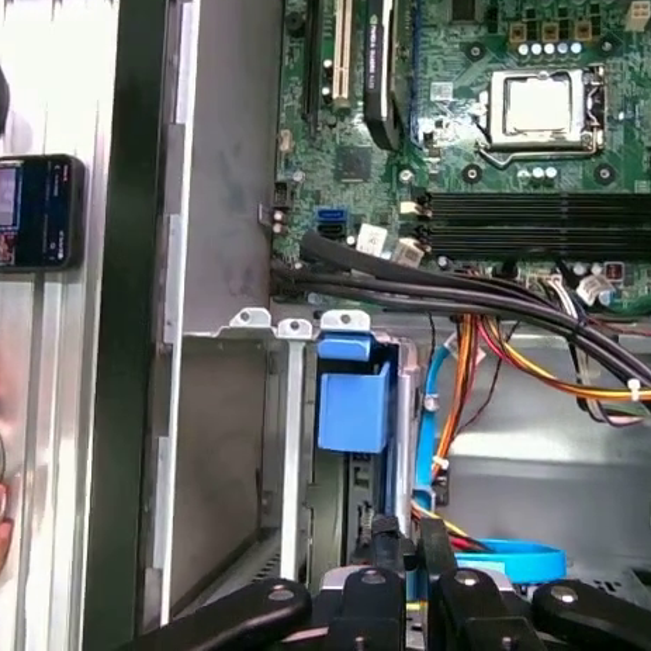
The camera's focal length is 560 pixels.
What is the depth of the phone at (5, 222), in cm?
39.0
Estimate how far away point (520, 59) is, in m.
0.33
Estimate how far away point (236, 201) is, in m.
0.30
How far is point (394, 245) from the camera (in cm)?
27.3
